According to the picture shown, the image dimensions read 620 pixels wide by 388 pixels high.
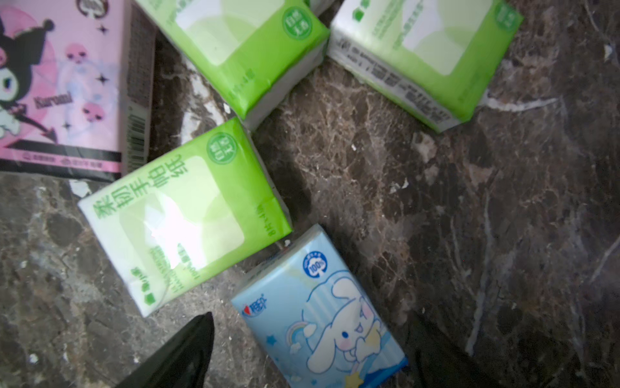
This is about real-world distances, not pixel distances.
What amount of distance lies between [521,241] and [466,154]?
61 millimetres

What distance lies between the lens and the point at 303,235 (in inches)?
4.56

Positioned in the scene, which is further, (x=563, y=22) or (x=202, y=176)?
(x=563, y=22)

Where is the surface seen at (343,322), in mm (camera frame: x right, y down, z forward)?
(17, 52, 98)

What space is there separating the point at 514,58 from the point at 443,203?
0.09 m

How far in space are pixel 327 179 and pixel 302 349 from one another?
0.255 feet

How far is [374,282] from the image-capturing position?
0.413 ft

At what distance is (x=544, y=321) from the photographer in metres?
0.13

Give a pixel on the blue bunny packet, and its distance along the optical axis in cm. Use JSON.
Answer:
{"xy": [322, 302], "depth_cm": 9.7}

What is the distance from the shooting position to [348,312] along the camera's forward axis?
9.8 centimetres

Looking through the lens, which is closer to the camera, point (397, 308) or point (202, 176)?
point (202, 176)

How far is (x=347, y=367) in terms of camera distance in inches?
3.94

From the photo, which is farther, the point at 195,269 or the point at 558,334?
the point at 558,334

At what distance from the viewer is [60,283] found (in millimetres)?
115

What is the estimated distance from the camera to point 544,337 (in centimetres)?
13.4

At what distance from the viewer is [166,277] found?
90 mm

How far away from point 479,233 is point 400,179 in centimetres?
5.7

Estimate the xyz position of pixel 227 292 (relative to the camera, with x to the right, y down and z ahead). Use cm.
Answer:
(-4.4, 4.9, 12.1)
